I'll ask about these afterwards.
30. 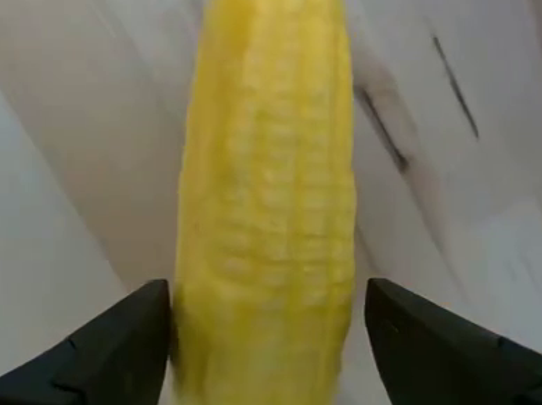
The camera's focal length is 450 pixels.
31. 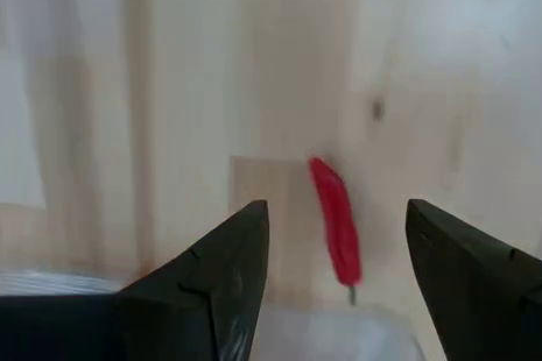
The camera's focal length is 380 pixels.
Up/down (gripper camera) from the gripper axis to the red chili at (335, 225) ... down
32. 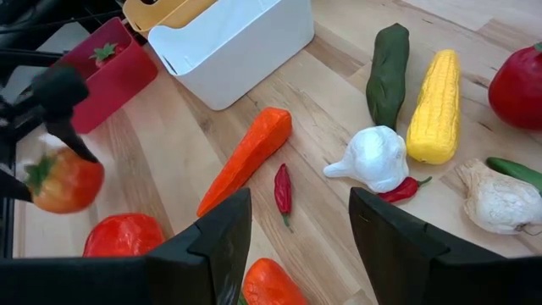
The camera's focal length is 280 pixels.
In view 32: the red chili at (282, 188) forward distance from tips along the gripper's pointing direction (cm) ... 14.9
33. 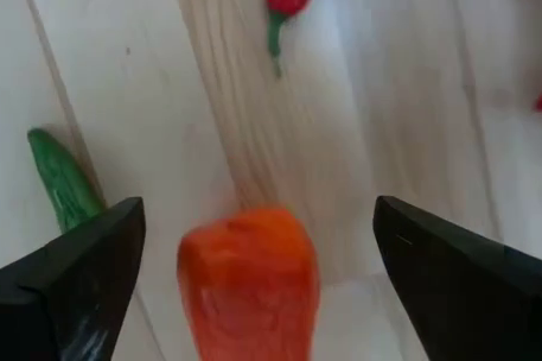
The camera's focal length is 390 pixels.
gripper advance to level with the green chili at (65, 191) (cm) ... 1.5
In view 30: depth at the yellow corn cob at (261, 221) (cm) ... 8.8
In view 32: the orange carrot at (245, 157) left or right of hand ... left
